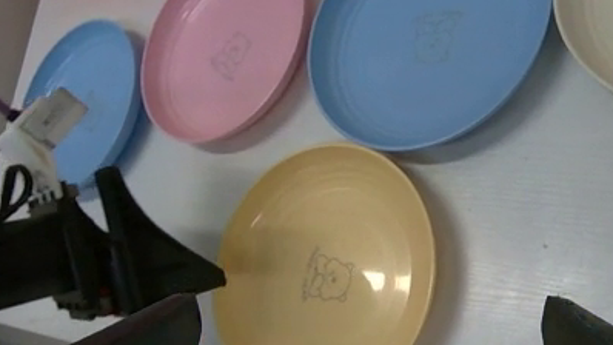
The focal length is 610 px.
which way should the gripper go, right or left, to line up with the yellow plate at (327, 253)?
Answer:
Left
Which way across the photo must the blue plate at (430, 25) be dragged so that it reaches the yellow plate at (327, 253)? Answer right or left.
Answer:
Left
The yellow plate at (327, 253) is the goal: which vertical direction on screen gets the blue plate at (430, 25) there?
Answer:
Down
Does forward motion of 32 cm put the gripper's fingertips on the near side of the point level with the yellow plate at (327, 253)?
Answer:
No
